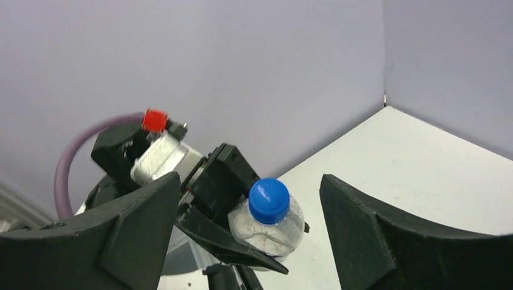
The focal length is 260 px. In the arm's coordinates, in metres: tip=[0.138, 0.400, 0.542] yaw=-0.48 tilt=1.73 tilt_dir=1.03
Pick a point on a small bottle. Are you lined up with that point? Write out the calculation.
Small bottle: pixel (266, 220)
Going straight down, the gripper lands at: (271, 220)
Error right in the picture ≈ -0.005 m
Error up in the picture ≈ 0.004 m
Picture right, in the arm's axes = (cos(yaw), sin(yaw)) = (cos(-0.48), sin(-0.48)) = (0.887, -0.462)
Picture up, in the arm's axes = (-sin(yaw), cos(yaw)) = (0.462, 0.887)
Move = error right * picture right + error up * picture up = -0.005 * (0.887, -0.462) + 0.004 * (0.462, 0.887) = (-0.003, 0.006) m
Target = tip + move = (0.138, 0.400) + (-0.003, 0.006) = (0.135, 0.406) m
Distance to move = sqrt((-0.003)^2 + 0.006^2) = 0.007 m
Lined up (within 0.02 m)? 0.007 < 0.02, so yes
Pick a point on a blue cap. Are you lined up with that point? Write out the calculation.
Blue cap: pixel (270, 197)
Going straight down, the gripper lands at: (271, 220)
Error right in the picture ≈ 0.002 m
Error up in the picture ≈ 0.013 m
Picture right, in the arm's axes = (cos(yaw), sin(yaw)) = (cos(-0.48), sin(-0.48)) = (0.887, -0.462)
Picture up, in the arm's axes = (-sin(yaw), cos(yaw)) = (0.462, 0.887)
Move = error right * picture right + error up * picture up = 0.002 * (0.887, -0.462) + 0.013 * (0.462, 0.887) = (0.008, 0.011) m
Target = tip + move = (0.138, 0.400) + (0.008, 0.011) = (0.146, 0.411) m
Distance to move = sqrt(0.008^2 + 0.011^2) = 0.014 m
Lined up (within 0.02 m)? 0.014 < 0.02, so yes
